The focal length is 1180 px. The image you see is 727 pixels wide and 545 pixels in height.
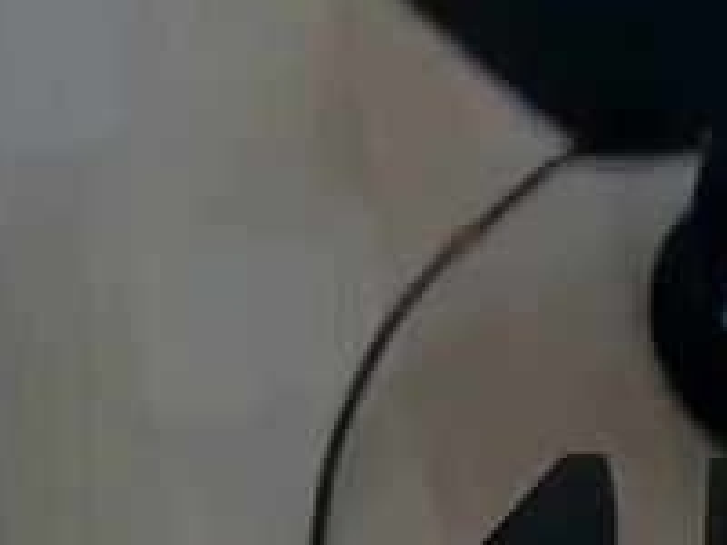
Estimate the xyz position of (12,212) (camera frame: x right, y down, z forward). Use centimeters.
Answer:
(-6.1, -1.1, 22.4)

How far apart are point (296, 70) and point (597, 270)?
7.1 cm

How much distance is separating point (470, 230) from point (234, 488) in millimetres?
64

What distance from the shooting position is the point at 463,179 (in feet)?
0.742

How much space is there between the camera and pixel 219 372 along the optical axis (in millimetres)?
211

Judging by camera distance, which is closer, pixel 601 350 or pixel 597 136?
pixel 597 136

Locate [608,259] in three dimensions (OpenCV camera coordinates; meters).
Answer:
(0.047, -0.002, 0.219)

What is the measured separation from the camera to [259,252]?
220 mm

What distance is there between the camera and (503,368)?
0.210m

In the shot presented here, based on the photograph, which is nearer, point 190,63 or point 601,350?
point 601,350

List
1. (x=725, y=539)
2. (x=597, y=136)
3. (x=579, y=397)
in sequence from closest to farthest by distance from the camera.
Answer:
(x=725, y=539)
(x=597, y=136)
(x=579, y=397)

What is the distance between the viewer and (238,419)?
20.7 centimetres

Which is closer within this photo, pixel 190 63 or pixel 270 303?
pixel 270 303

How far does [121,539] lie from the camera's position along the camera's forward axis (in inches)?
7.82

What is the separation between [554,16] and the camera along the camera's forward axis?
0.113 metres

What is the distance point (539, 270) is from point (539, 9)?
109 millimetres

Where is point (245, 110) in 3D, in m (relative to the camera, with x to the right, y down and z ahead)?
(-0.021, -0.031, 0.233)

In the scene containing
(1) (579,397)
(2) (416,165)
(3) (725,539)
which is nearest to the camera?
(3) (725,539)

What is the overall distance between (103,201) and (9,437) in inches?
1.80

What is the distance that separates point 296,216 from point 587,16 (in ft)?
0.390

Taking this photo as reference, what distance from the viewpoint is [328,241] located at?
22.1cm

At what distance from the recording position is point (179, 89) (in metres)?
0.235

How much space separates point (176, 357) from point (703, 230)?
0.093 m
